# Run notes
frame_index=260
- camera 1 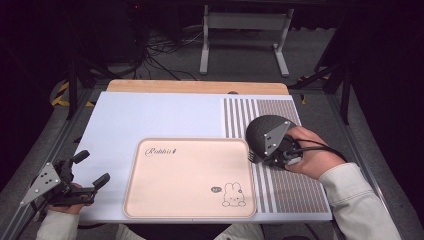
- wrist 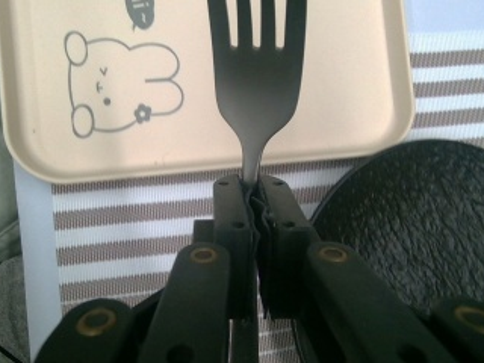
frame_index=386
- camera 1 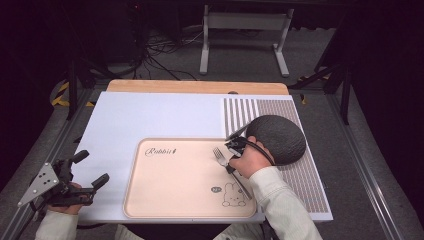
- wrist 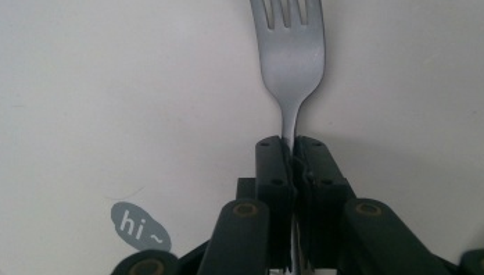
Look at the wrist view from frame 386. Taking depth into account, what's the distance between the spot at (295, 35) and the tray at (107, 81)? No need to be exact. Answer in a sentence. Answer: The real-world distance between the spot at (295, 35) and the tray at (107, 81) is approximately 3 inches.
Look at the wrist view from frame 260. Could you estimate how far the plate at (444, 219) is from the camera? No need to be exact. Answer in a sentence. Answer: The camera sees the plate at (444, 219) at a depth of 10 inches.
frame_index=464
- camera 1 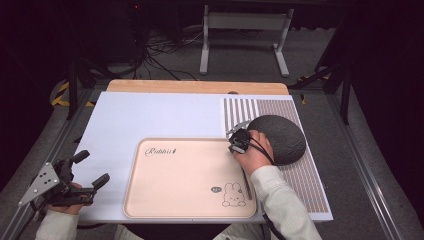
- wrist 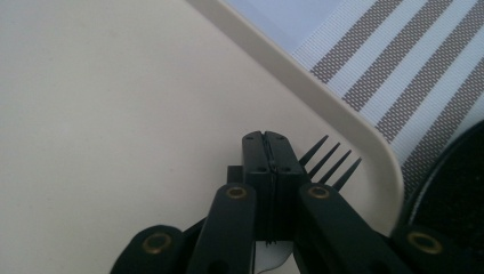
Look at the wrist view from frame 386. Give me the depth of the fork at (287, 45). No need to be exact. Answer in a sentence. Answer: From where the picture was taken, the fork at (287, 45) is about 4 inches away.
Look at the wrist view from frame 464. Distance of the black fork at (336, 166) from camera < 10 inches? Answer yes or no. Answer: yes
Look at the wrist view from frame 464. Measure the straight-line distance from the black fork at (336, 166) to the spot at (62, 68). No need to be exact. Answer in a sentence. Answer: The black fork at (336, 166) and the spot at (62, 68) sit about 6 inches from each other.
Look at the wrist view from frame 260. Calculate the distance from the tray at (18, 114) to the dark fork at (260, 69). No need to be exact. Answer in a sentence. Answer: The dark fork at (260, 69) lies at a distance from the tray at (18, 114) of about 7 inches.
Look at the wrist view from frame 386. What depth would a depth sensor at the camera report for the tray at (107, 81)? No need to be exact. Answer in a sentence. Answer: The z-distance from the camera to the tray at (107, 81) is 5 inches.
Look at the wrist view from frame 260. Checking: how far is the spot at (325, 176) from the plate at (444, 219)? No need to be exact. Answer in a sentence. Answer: The estimated distance from the plate at (444, 219) to the spot at (325, 176) is 4 inches.
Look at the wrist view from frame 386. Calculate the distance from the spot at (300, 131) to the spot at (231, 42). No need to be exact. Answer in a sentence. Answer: The actual distance between the spot at (300, 131) and the spot at (231, 42) is close to 2 inches.
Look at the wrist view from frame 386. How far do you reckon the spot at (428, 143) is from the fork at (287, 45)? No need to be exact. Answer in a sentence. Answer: Measured point to point, the spot at (428, 143) and the fork at (287, 45) are 2 inches apart.
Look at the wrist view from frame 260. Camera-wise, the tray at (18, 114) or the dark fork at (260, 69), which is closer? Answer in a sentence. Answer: Comparing the tray at (18, 114) with the dark fork at (260, 69), the nearer to the camera is the dark fork.
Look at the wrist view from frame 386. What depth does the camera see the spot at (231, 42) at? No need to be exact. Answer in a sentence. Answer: The camera sees the spot at (231, 42) at a depth of 5 inches.
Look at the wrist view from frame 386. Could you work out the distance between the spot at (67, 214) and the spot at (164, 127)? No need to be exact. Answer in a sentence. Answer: Measured point to point, the spot at (67, 214) and the spot at (164, 127) are 3 inches apart.
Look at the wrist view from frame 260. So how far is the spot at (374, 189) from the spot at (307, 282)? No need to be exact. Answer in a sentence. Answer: The vector from the spot at (374, 189) to the spot at (307, 282) has a length of 7 inches.
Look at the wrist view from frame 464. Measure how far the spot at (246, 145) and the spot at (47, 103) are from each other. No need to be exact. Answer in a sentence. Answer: Taking depth into account, the spot at (246, 145) and the spot at (47, 103) are 4 inches apart.
